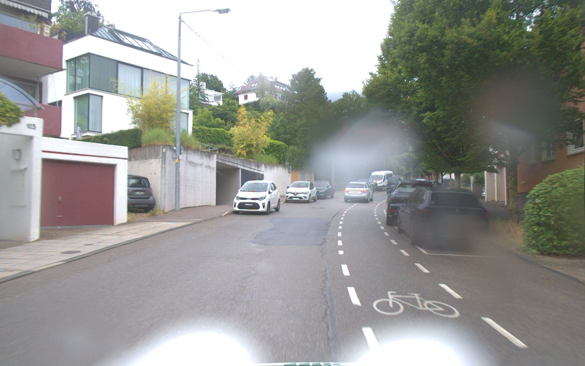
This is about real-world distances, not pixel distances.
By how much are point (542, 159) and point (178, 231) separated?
52.4 ft

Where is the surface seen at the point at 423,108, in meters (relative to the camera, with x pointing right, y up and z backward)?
(4.96, 2.69, -19.34)

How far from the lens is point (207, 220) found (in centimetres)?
1865

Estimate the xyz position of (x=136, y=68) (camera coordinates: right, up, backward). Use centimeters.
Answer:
(-1308, 867, -4008)

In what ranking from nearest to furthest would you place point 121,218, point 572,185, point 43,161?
1. point 572,185
2. point 43,161
3. point 121,218

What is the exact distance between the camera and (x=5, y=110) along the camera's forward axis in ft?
38.0

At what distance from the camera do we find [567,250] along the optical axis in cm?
1082

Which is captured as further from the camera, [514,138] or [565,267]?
[514,138]

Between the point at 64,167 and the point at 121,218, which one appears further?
the point at 121,218

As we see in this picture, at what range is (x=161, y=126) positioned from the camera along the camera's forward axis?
2551cm

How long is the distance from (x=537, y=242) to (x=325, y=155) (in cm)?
5906

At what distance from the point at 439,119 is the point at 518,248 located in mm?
7131

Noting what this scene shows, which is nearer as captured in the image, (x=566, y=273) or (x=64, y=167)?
(x=566, y=273)

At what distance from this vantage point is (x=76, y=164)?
1637 centimetres

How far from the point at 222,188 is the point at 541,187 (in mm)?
25030

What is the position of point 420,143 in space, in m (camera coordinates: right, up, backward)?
(6.56, 1.85, -26.21)

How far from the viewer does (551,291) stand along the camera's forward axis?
7532mm

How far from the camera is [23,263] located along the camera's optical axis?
8.77 m

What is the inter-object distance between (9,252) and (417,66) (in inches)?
467

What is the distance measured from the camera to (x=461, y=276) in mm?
8540

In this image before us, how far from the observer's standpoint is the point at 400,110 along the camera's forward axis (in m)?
20.1

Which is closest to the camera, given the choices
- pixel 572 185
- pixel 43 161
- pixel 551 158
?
pixel 572 185

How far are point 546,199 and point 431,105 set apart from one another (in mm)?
8844
